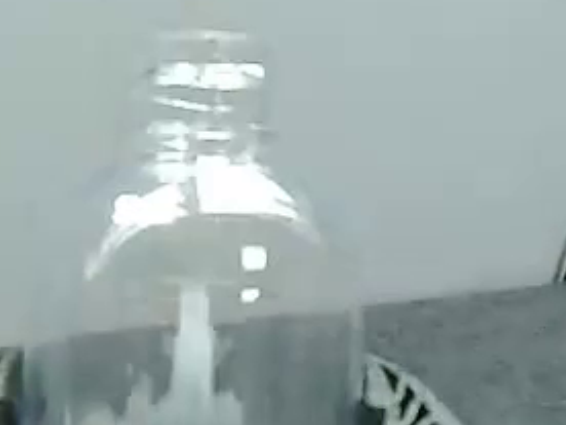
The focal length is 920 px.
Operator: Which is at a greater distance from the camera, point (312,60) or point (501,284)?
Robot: point (501,284)
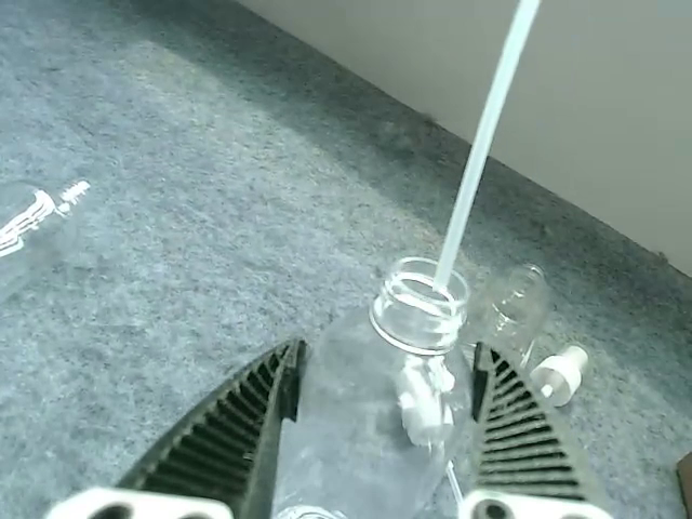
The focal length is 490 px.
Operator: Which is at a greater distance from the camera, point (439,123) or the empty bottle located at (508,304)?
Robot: point (439,123)
